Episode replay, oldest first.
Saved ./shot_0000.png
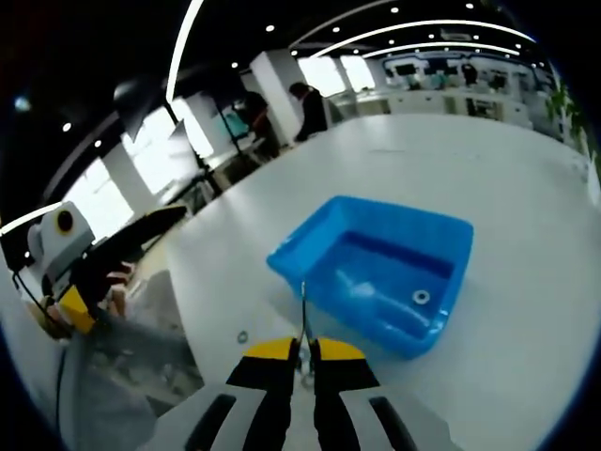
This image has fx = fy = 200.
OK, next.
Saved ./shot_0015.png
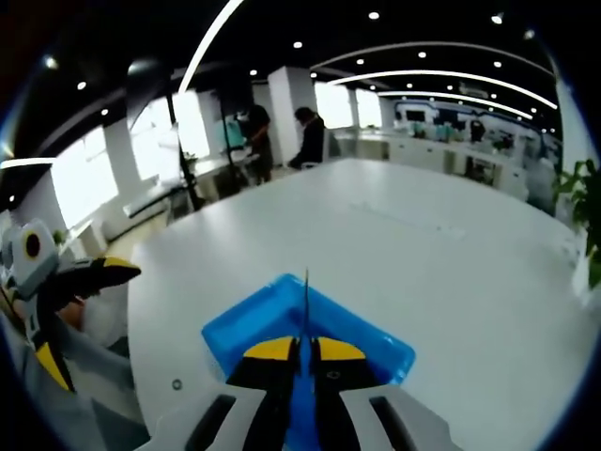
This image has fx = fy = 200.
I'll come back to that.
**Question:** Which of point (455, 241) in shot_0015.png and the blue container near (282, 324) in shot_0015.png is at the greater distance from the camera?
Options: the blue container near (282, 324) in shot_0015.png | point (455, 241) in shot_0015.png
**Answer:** point (455, 241) in shot_0015.png

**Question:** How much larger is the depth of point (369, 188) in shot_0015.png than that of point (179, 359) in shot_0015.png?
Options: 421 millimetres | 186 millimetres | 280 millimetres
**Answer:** 421 millimetres

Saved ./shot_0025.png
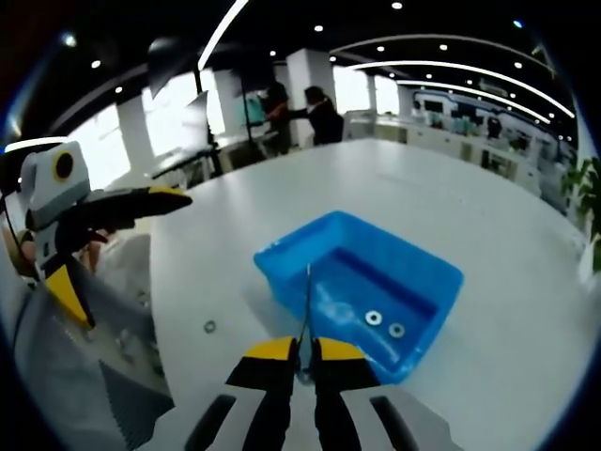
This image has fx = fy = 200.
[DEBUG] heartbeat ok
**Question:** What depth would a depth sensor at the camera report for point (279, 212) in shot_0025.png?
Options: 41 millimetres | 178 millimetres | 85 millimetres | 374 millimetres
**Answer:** 374 millimetres

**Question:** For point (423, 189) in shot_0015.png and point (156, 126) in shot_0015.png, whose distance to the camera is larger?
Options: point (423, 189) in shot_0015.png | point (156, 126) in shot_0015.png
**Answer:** point (156, 126) in shot_0015.png

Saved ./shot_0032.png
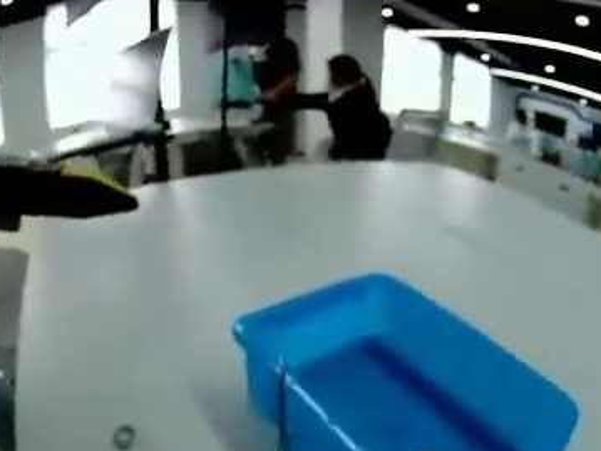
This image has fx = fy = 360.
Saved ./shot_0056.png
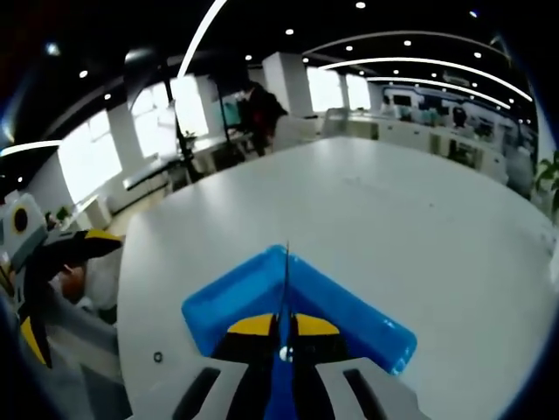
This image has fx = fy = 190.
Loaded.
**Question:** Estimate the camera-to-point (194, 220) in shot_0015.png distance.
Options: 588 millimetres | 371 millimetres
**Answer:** 588 millimetres

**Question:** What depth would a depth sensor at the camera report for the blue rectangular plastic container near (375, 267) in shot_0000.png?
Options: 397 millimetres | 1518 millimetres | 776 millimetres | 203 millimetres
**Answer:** 203 millimetres

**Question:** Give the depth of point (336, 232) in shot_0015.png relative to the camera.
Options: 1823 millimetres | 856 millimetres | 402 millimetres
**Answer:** 402 millimetres

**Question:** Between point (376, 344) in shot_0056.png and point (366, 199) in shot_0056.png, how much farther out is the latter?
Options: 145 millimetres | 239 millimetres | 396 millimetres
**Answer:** 239 millimetres

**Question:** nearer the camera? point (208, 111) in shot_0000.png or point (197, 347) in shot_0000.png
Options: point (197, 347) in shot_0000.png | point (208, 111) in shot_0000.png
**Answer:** point (197, 347) in shot_0000.png

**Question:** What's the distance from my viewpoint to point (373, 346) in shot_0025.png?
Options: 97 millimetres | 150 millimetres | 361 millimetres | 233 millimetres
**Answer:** 150 millimetres

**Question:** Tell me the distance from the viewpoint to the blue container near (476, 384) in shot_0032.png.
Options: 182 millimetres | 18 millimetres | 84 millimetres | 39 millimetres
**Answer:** 182 millimetres

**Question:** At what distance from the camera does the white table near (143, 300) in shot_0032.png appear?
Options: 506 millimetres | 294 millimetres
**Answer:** 294 millimetres

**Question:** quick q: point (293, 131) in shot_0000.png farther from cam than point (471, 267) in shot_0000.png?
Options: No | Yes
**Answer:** Yes

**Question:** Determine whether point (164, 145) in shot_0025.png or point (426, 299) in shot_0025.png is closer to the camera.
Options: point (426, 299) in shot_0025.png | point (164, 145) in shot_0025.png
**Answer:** point (426, 299) in shot_0025.png

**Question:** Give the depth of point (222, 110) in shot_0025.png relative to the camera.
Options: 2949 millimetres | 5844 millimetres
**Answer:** 2949 millimetres

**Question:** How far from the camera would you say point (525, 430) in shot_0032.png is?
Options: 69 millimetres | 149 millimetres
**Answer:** 149 millimetres

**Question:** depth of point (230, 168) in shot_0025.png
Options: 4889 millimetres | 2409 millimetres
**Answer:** 2409 millimetres

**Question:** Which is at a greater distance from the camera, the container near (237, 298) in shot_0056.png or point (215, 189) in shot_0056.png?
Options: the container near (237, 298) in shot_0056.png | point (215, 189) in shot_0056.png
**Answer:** point (215, 189) in shot_0056.png

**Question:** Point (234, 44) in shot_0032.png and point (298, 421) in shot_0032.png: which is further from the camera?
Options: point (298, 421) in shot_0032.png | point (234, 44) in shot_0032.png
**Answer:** point (234, 44) in shot_0032.png

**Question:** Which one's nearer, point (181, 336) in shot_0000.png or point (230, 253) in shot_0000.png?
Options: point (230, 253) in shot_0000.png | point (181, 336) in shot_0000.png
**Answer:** point (181, 336) in shot_0000.png

